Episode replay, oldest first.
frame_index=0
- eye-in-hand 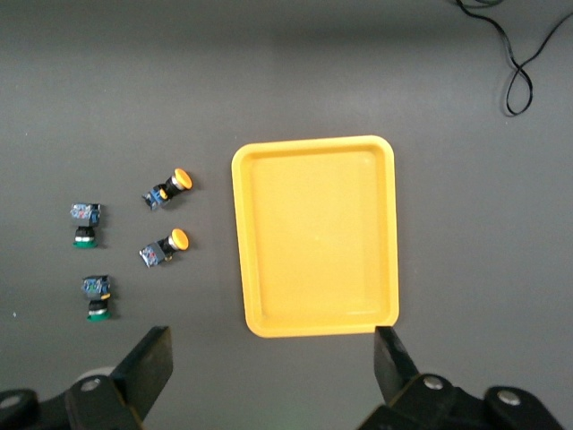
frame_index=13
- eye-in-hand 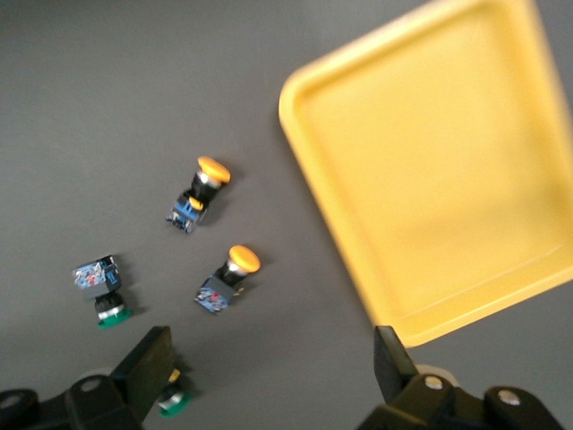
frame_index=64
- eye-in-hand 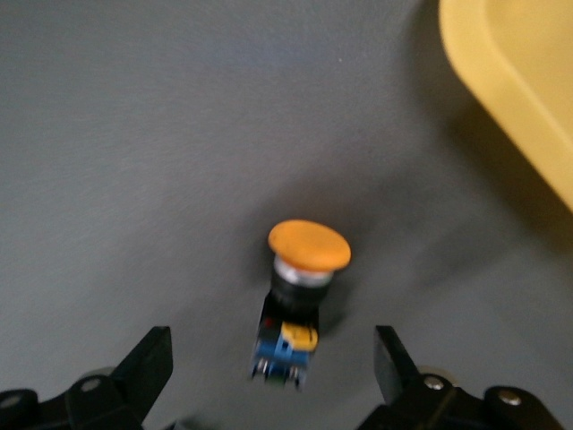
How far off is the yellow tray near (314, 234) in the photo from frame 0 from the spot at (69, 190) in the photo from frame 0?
About 17.7 inches
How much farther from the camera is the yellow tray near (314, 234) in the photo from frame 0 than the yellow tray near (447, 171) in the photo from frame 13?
8.5 inches
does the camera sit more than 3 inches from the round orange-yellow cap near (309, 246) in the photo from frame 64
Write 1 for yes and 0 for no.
1
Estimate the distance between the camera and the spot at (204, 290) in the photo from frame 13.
About 15.7 inches
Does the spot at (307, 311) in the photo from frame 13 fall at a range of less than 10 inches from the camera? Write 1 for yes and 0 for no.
0
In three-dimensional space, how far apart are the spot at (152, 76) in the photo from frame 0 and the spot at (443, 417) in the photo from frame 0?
About 25.2 inches
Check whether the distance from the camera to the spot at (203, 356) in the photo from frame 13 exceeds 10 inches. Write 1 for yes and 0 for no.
1
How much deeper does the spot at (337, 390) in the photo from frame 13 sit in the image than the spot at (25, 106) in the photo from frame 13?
About 3.0 inches
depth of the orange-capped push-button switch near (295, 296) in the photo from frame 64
About 6.4 inches
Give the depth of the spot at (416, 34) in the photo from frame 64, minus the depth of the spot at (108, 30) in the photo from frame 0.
-17.0 inches
